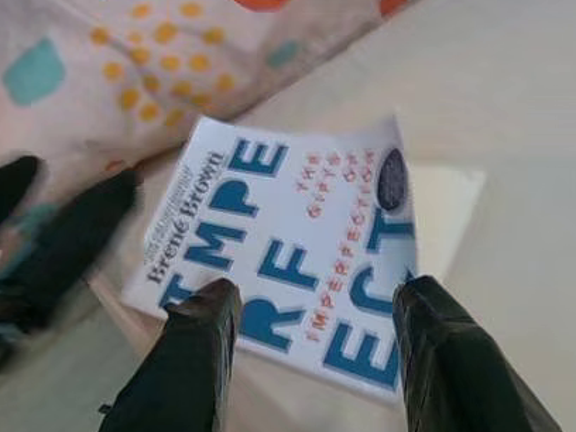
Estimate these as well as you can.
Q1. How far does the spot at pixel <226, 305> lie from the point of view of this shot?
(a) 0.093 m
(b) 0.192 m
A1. (a)

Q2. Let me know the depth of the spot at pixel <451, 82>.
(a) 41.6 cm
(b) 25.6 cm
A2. (a)

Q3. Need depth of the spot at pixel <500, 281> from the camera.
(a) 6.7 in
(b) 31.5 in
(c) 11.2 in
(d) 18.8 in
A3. (c)

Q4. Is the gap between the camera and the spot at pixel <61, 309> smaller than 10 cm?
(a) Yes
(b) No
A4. (b)

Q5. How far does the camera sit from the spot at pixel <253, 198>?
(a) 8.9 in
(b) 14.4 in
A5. (b)

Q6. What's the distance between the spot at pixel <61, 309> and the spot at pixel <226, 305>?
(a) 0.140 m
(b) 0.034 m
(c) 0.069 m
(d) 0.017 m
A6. (a)

